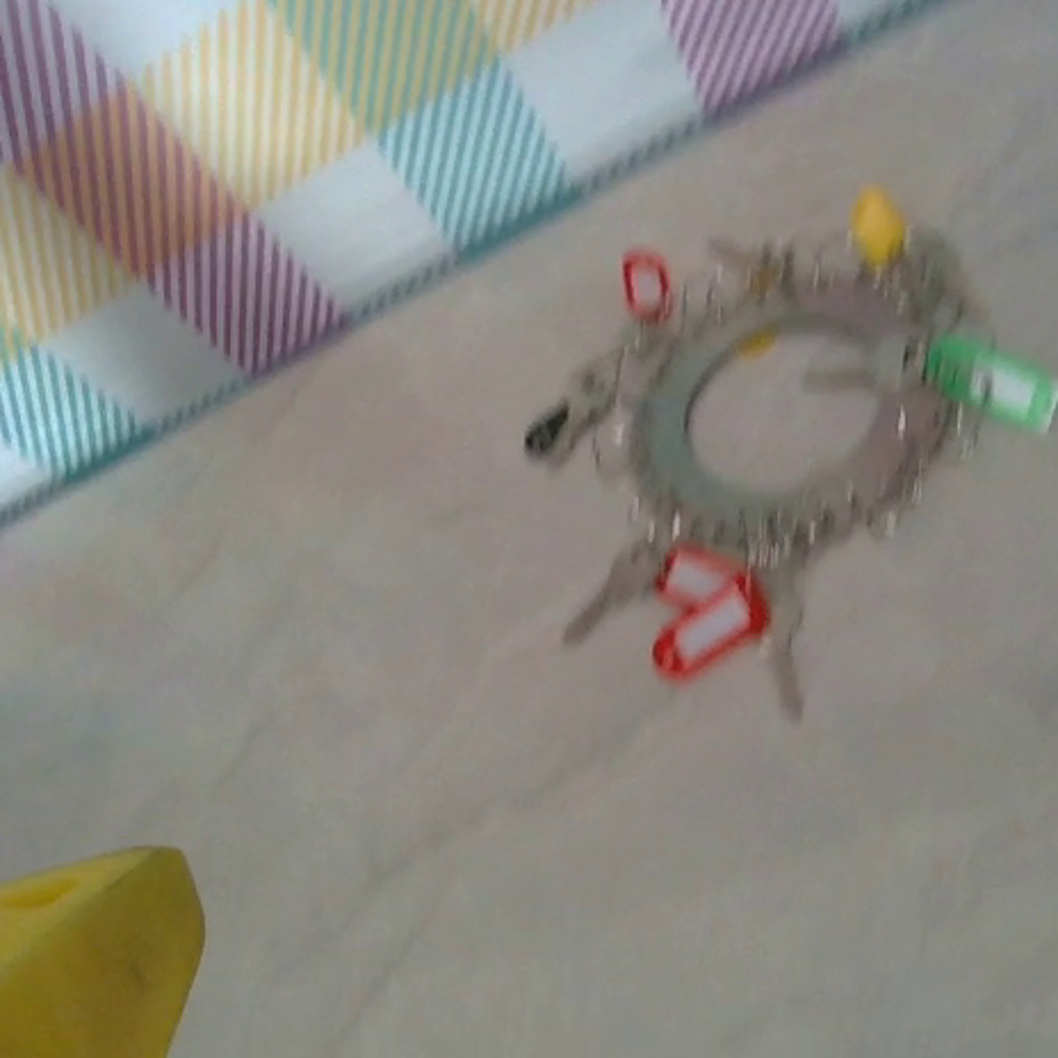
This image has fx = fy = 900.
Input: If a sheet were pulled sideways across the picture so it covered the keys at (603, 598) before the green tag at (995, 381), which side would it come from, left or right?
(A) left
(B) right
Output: (A) left
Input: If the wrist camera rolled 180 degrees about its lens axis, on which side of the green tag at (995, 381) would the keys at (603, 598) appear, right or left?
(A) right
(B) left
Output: (A) right
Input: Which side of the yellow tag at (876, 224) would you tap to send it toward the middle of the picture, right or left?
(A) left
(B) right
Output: (B) right
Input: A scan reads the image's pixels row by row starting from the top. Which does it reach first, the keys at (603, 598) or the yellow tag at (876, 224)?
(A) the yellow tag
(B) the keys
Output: (A) the yellow tag
